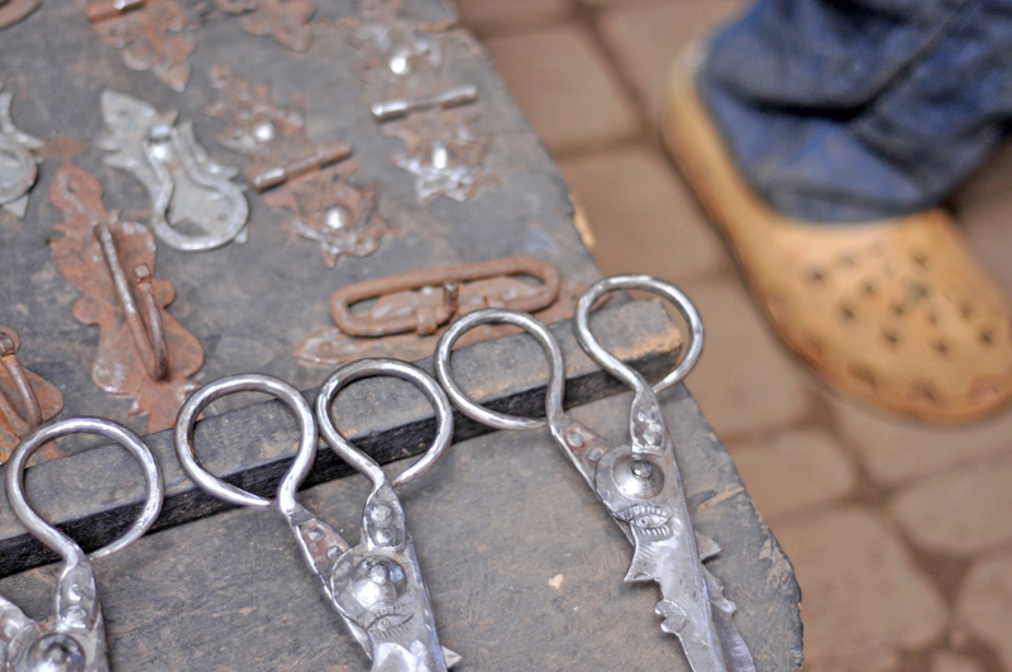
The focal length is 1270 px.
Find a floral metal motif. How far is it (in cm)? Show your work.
Position in the image: (110, 303)
Edge pixels: (65, 166), (171, 424)
Size in the image = √((171 - 65)² + (424 - 166)²) = 279 px
Actual size ≈ 10.8 cm
Depth = focal length · actual size / size in the image = 1270 · 10.8 / 279 = 49.2 cm
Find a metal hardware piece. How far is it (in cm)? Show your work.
Position in the image: (419, 343)
Edge pixels: (295, 353), (586, 285)
Size in the image = √((586 - 295)² + (353 - 285)²) = 299 px
Actual size ≈ 11.8 cm
Depth = focal length · actual size / size in the image = 1270 · 11.8 / 299 = 50.1 cm
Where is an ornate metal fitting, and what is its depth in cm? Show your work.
Position in the image: (434, 308)
Edge pixels: (295, 351), (583, 285)
Size in the image = √((583 - 295)² + (351 - 285)²) = 295 px
Actual size ≈ 11.7 cm
Depth = focal length · actual size / size in the image = 1270 · 11.7 / 295 = 50.4 cm
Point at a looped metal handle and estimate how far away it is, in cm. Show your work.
Position in the image: (134, 320)
Edge pixels: (104, 223), (165, 376)
Size in the image = √((165 - 104)² + (376 - 223)²) = 165 px
Actual size ≈ 6.0 cm
Depth = focal length · actual size / size in the image = 1270 · 6.0 / 165 = 46.2 cm
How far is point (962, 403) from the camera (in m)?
0.693
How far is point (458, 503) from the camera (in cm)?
46.6
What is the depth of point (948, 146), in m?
0.664
